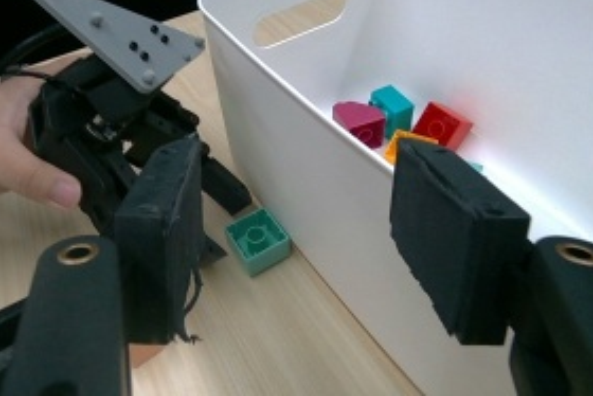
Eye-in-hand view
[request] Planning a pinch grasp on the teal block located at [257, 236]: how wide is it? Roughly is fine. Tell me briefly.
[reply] My estimate is 3cm.
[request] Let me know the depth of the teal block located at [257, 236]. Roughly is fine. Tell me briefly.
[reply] It's 30cm away.
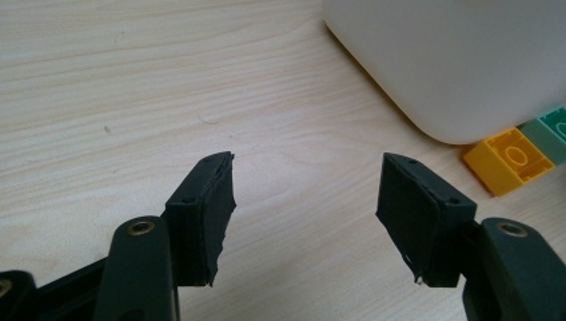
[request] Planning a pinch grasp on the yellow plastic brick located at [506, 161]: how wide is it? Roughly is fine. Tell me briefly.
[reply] My estimate is 4cm.
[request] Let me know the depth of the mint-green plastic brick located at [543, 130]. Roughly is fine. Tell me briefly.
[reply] It's 19cm away.
